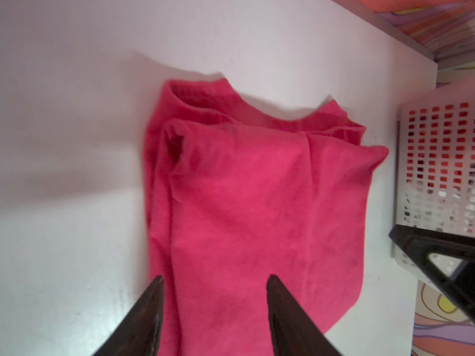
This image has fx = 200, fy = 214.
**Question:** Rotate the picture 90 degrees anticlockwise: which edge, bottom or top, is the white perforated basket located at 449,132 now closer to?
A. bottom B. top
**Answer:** B. top

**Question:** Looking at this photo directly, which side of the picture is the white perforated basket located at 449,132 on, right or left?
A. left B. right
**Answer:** B. right

